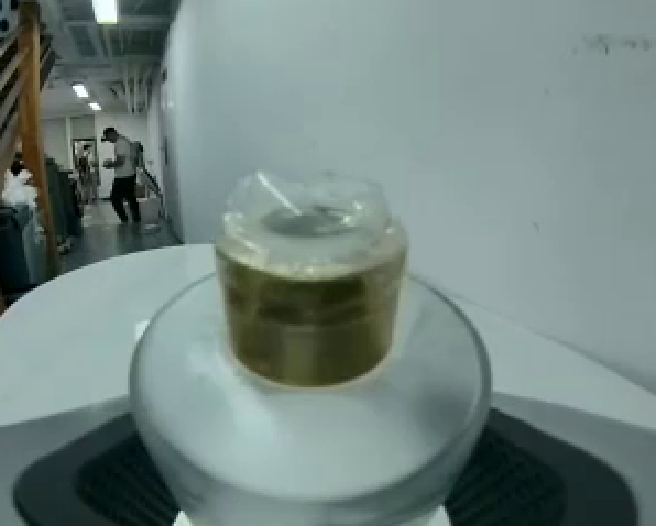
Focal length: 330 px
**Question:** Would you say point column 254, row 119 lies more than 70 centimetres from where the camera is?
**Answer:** Yep.

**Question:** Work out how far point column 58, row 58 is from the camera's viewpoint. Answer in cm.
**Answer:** 310.1 centimetres.

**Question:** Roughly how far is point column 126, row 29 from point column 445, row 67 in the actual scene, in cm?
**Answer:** 451.4 centimetres.

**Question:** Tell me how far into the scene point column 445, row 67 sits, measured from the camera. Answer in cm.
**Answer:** 39.7 centimetres.

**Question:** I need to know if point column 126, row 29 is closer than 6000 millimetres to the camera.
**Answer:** Yep.

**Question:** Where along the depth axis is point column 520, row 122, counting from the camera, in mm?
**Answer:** 335 millimetres.

